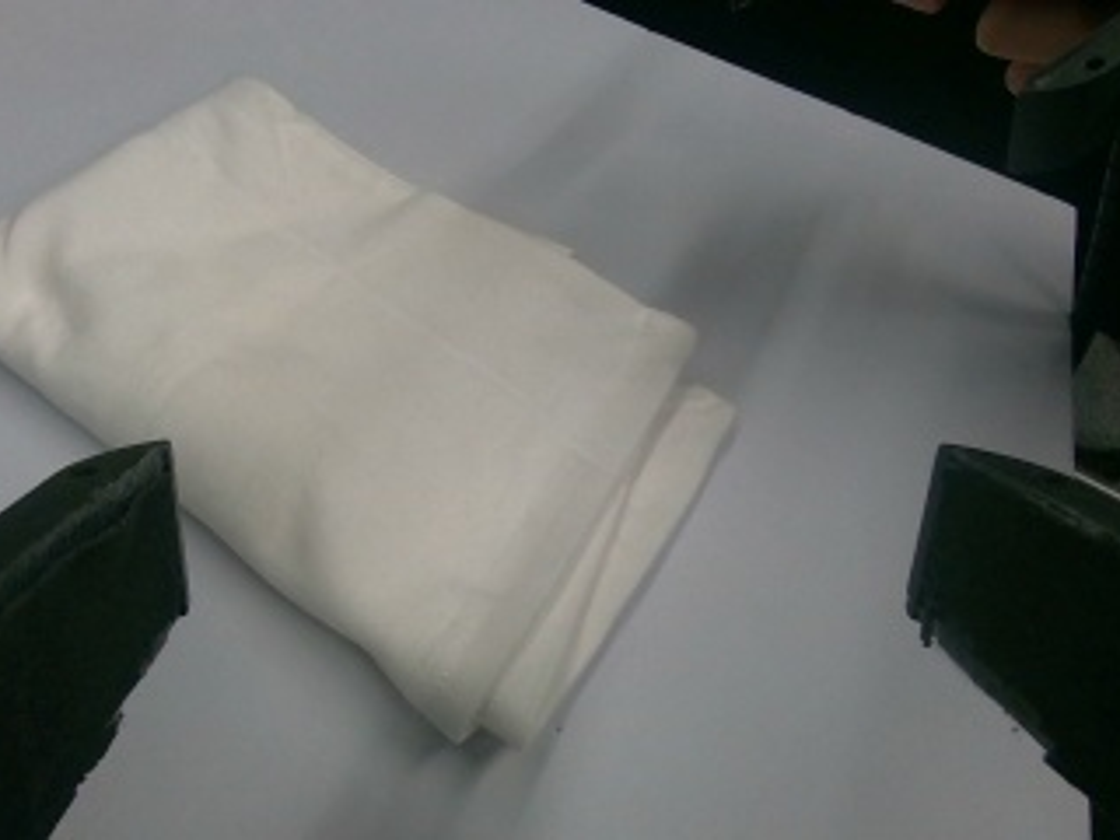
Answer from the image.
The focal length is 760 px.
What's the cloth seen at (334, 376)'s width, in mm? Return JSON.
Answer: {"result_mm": 181}
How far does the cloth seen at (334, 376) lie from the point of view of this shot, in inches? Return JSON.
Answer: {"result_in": 8.2}
